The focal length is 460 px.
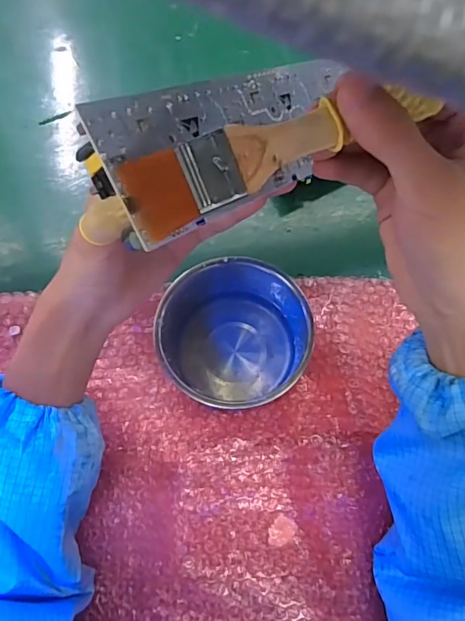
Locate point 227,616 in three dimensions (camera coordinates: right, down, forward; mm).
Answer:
(-4, 235, 343)

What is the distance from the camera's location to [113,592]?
35.5 centimetres

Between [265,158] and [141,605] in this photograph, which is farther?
[141,605]

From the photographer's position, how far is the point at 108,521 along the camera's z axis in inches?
14.54

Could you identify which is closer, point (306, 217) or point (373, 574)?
point (373, 574)

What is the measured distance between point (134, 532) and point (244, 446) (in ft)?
0.370

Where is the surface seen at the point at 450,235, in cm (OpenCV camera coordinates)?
(9.6, -3.3, 20.4)

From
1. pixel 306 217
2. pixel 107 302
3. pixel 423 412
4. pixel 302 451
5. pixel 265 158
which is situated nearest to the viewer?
pixel 265 158

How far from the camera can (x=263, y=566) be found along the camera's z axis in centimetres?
35.7

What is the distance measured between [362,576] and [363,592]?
0.042 ft

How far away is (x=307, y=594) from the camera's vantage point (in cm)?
34.9

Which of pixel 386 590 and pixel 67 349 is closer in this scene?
pixel 67 349

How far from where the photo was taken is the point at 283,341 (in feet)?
1.346

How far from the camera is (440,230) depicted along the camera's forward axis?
0.203m

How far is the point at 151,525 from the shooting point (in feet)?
1.199

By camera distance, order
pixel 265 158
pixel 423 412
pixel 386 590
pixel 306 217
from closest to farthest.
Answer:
1. pixel 265 158
2. pixel 423 412
3. pixel 386 590
4. pixel 306 217

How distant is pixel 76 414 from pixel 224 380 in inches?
5.51

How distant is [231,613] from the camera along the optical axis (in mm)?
343

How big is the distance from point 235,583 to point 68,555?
0.137m

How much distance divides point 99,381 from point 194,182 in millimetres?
259

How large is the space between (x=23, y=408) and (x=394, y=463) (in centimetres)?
24.5

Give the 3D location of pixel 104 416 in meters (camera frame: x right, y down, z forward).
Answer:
(-0.110, 0.091, 0.389)

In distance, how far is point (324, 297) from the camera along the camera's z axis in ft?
1.373
